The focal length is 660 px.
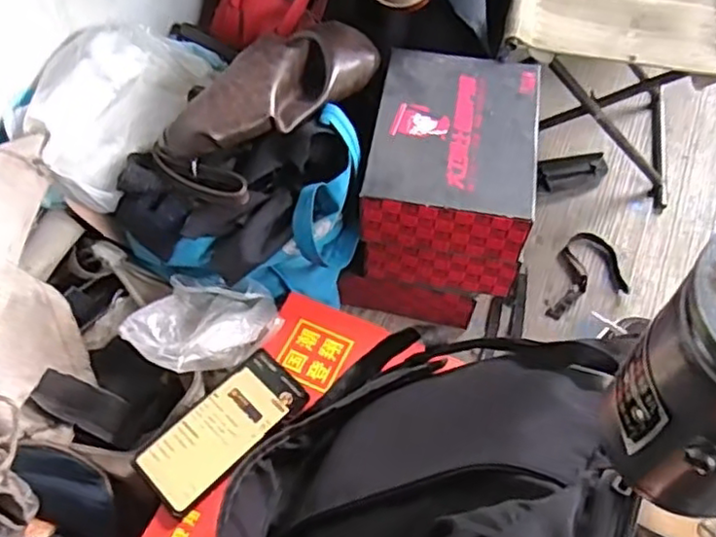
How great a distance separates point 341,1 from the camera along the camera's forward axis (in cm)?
88.9

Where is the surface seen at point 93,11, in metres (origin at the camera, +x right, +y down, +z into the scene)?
(-0.284, -0.277, 0.713)

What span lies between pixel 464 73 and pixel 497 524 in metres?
0.53

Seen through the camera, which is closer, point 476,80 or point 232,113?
point 232,113

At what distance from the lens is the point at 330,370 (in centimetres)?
64.7

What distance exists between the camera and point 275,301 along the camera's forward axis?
68.3 cm

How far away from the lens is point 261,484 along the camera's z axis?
49.5 cm

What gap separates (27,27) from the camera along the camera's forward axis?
64.6 cm

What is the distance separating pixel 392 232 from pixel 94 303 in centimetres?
30.2

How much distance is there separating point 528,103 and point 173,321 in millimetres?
413

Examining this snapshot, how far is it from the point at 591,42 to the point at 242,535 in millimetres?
592

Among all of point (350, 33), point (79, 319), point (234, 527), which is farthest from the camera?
point (350, 33)

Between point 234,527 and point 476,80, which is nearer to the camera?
point 234,527

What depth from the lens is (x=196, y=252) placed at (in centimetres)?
62.8

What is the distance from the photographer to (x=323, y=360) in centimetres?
65.0

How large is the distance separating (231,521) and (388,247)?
32.7cm

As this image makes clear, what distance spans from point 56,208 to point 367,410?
1.222 ft

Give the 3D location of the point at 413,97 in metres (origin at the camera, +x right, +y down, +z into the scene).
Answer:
(0.057, -0.174, 0.677)

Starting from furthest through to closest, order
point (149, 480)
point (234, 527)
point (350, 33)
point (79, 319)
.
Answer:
point (350, 33) → point (79, 319) → point (149, 480) → point (234, 527)

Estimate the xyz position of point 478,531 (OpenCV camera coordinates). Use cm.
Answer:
(5.0, 10.8, 27.4)

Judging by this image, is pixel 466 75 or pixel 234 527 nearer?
pixel 234 527

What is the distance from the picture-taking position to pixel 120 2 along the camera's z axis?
743mm

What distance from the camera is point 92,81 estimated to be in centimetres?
66.7
